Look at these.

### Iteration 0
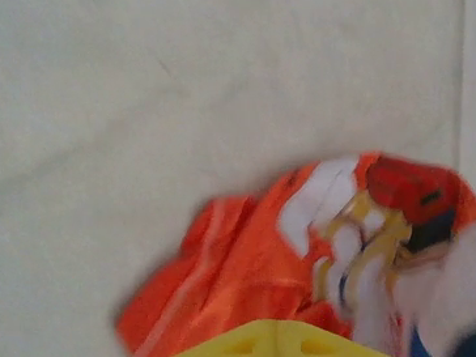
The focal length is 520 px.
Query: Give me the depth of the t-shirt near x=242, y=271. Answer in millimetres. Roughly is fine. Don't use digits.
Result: Three hundred fifty-two millimetres.
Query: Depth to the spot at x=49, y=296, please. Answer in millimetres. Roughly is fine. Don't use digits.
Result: Two hundred ninety-four millimetres.

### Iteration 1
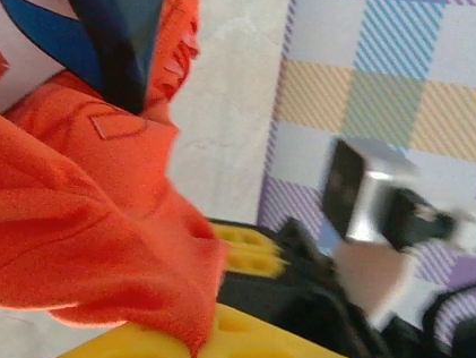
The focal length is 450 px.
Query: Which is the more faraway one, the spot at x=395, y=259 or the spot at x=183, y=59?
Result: The spot at x=183, y=59.
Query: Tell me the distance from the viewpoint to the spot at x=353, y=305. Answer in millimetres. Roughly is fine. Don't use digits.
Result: Two hundred ten millimetres.

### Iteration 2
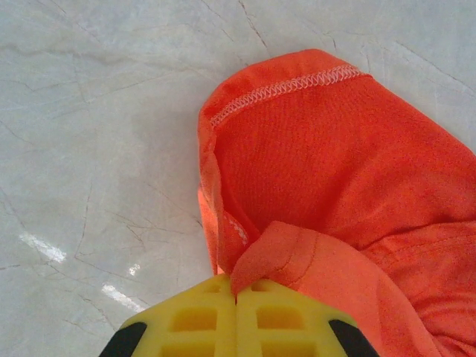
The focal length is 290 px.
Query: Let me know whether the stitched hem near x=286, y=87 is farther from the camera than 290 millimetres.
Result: No.
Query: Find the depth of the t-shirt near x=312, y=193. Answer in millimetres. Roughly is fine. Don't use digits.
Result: One hundred sixty-one millimetres.

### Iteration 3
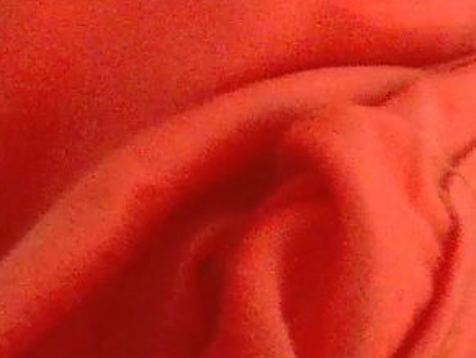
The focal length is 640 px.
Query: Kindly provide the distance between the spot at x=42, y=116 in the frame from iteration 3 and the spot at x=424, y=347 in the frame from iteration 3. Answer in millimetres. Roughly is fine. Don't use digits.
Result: Sixty-seven millimetres.
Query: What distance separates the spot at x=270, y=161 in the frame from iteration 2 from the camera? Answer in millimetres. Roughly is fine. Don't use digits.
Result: One hundred fifty-five millimetres.
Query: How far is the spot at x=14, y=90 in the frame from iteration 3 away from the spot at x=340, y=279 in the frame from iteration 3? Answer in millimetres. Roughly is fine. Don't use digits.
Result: Fifty-six millimetres.
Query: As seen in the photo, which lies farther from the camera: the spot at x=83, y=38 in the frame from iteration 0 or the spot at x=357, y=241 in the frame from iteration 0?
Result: The spot at x=357, y=241 in the frame from iteration 0.
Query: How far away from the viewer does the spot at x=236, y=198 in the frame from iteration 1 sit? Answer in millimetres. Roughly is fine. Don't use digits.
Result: Five hundred thirty-nine millimetres.
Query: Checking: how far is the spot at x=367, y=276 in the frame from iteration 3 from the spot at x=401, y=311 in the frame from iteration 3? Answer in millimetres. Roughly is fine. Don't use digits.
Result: Eight millimetres.
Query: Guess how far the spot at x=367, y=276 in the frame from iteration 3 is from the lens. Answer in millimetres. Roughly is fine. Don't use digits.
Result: Ninety-three millimetres.
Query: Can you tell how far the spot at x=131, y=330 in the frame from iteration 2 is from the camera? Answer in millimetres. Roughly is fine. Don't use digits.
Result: Sixty millimetres.
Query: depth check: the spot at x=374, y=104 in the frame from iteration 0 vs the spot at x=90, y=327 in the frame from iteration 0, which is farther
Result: The spot at x=374, y=104 in the frame from iteration 0.
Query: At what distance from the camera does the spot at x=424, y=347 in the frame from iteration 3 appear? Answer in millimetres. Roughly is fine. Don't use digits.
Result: Ninety-four millimetres.
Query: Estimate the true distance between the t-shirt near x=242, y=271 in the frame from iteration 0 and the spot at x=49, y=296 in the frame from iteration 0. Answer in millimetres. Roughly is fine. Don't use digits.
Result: One hundred twenty-two millimetres.
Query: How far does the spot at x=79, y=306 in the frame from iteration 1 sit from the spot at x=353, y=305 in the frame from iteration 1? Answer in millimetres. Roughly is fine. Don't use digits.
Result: One hundred fifty-six millimetres.
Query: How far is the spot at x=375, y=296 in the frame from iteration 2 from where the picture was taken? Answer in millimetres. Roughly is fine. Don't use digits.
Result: One hundred fifty-eight millimetres.
